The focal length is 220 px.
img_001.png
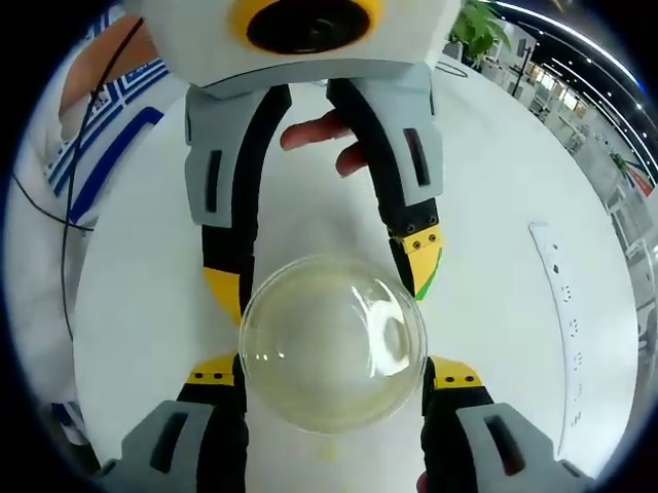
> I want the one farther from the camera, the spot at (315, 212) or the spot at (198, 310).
the spot at (315, 212)
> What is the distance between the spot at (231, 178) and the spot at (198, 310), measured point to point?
~0.105 meters
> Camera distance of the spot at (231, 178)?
~0.083 meters
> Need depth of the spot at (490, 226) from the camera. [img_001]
~0.174 meters
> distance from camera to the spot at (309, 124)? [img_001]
~0.111 meters
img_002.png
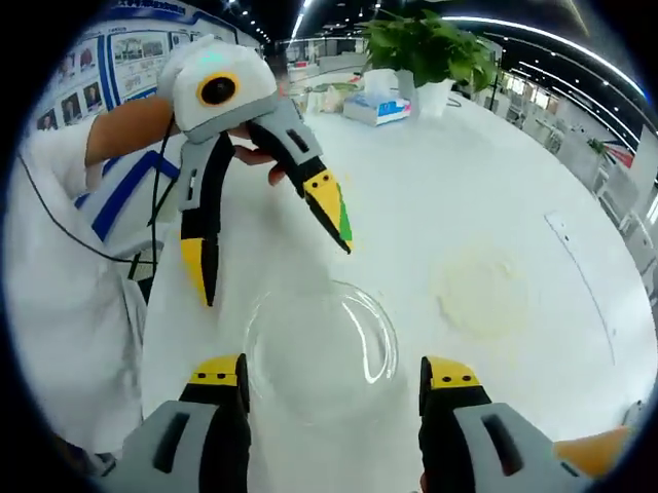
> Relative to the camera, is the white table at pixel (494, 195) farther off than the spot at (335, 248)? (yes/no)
yes
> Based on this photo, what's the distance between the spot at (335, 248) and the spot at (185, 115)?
~0.175 meters
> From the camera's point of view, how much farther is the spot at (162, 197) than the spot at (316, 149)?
~1.465 meters
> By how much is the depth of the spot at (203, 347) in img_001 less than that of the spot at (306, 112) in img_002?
0.370 meters
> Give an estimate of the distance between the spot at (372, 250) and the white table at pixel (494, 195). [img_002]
~0.230 meters
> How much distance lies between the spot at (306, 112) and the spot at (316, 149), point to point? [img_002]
~0.464 meters
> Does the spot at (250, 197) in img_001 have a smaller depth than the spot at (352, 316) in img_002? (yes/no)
yes
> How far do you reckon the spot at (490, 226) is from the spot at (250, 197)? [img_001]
~0.205 meters
